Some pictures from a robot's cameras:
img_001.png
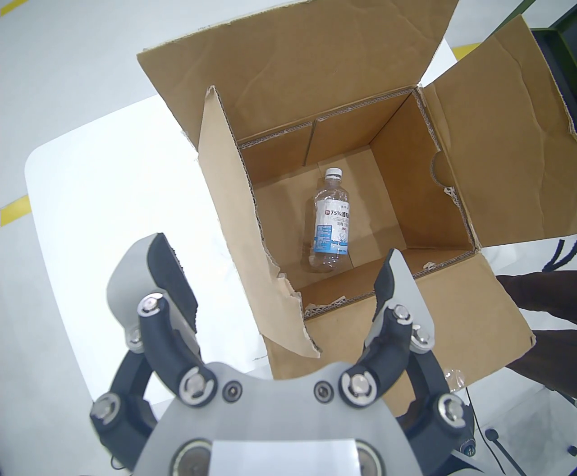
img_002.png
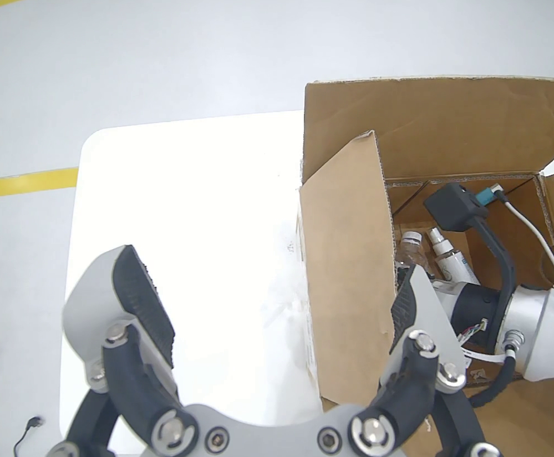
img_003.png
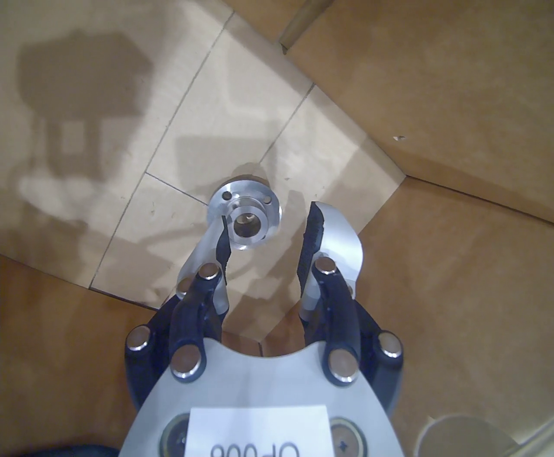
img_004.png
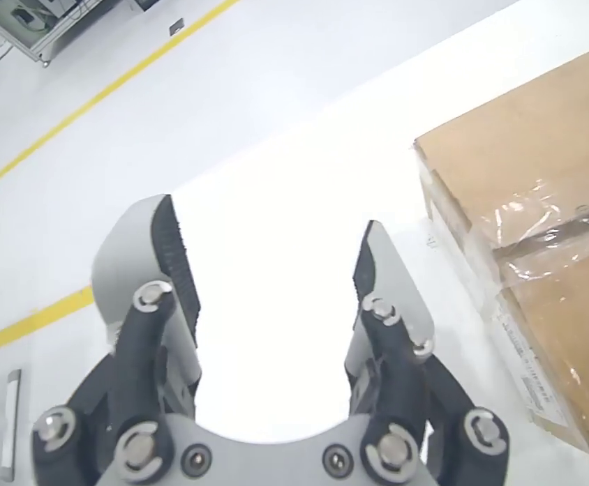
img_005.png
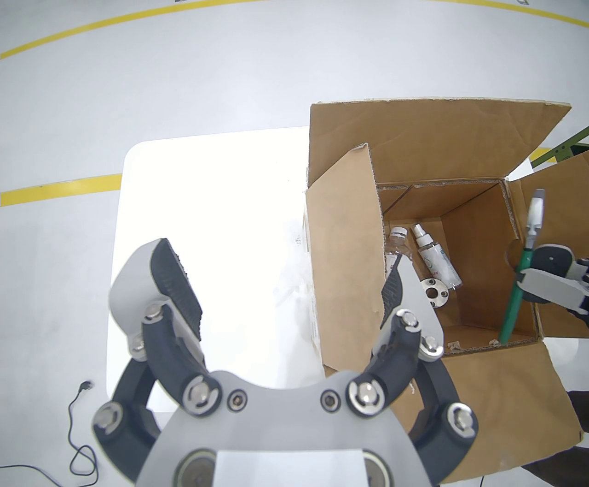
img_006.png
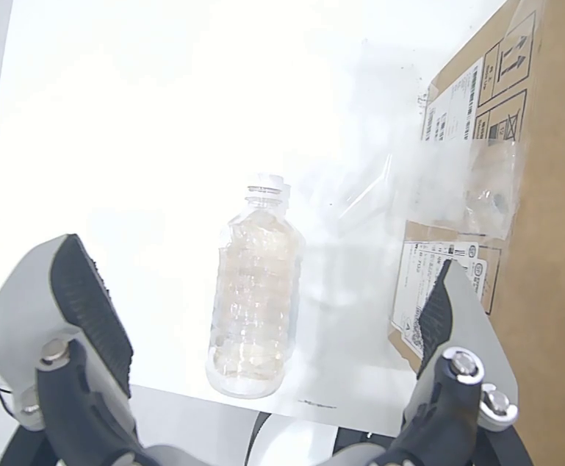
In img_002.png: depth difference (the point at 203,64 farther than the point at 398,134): 1117 millimeters.
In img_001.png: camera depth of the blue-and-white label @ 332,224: 357 millimeters.
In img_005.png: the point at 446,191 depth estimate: 339 millimeters.
